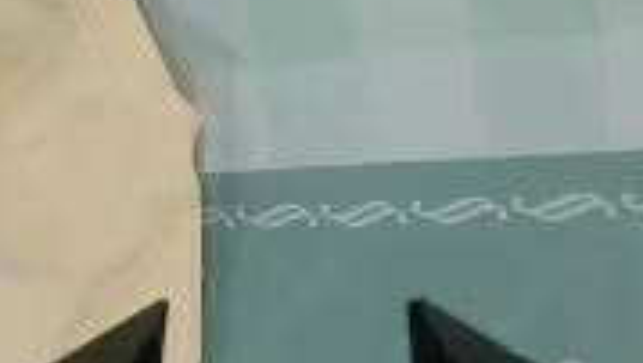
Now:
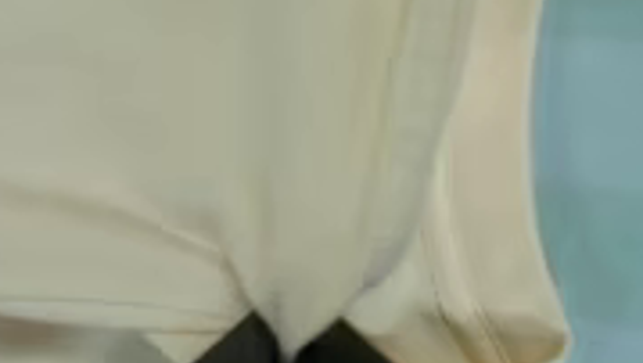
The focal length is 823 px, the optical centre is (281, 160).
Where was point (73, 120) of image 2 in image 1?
out of view
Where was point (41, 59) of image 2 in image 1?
out of view
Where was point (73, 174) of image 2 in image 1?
out of view
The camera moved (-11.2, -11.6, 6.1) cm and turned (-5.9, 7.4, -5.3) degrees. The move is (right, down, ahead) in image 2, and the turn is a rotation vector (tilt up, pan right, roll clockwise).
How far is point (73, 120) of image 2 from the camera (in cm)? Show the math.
Same point in image 1: out of view, so can't triangulate
Estimated depth ≈ 22.8 cm
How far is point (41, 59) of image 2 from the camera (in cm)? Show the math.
Same point in image 1: out of view, so can't triangulate
Estimated depth ≈ 22.7 cm
